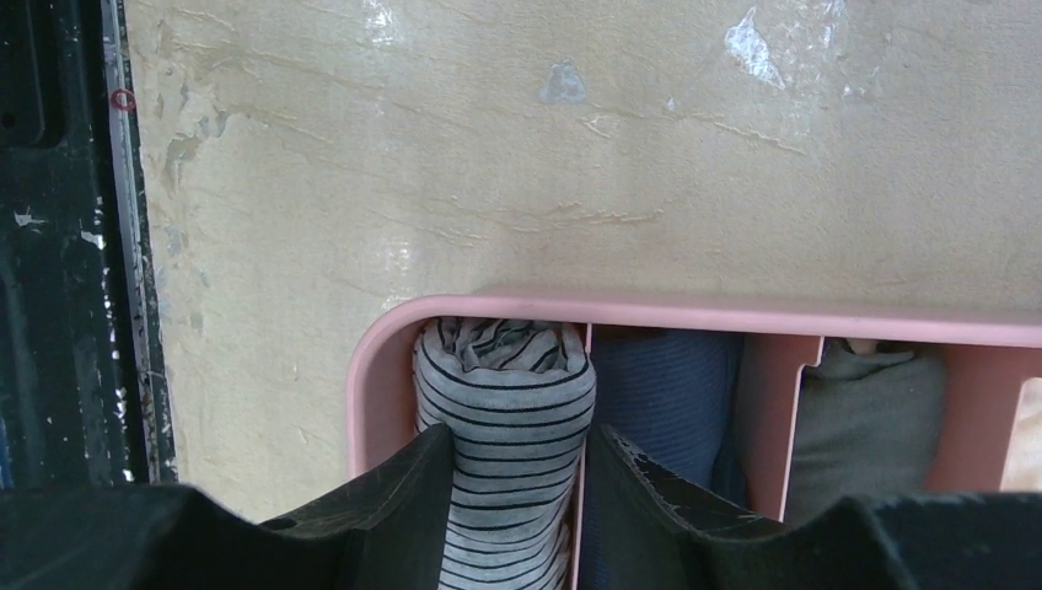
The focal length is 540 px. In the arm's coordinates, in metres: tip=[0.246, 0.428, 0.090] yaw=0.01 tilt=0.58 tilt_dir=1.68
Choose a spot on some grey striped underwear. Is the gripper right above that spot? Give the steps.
Grey striped underwear: at (504, 380)
Spot straight below the gripper: (522, 433)
Offset right in the image ≈ -0.004 m
Offset up in the image ≈ 0.018 m
Image right, in the arm's axes = (cos(yaw), sin(yaw)) = (cos(0.01), sin(0.01)) = (1.000, 0.010)
Image up, in the arm's axes = (-sin(yaw), cos(yaw)) = (-0.010, 1.000)
Move = offset right × image right + offset up × image up = -0.004 × (1.000, 0.010) + 0.018 × (-0.010, 1.000) = (-0.004, 0.018) m
New position = tip + move = (0.246, 0.428) + (-0.004, 0.018) = (0.242, 0.446) m
Distance to move = √((-0.004)² + 0.018²) = 0.018 m
Lined up (within 0.02 m)? 0.018 < 0.02, so yes
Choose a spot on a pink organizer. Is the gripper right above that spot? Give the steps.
Pink organizer: at (1008, 338)
Spot straight below the gripper: (522, 433)
Offset right in the image ≈ 0.119 m
Offset up in the image ≈ 0.029 m
Image right, in the arm's axes = (cos(yaw), sin(yaw)) = (cos(0.01), sin(0.01)) = (1.000, 0.010)
Image up, in the arm's axes = (-sin(yaw), cos(yaw)) = (-0.010, 1.000)
Move = offset right × image right + offset up × image up = 0.119 × (1.000, 0.010) + 0.029 × (-0.010, 1.000) = (0.119, 0.030) m
New position = tip + move = (0.246, 0.428) + (0.119, 0.030) = (0.365, 0.458) m
Distance to move = √(0.119² + 0.030²) = 0.123 m
Lined up (within 0.02 m)? 0.123 ≥ 0.02, so no
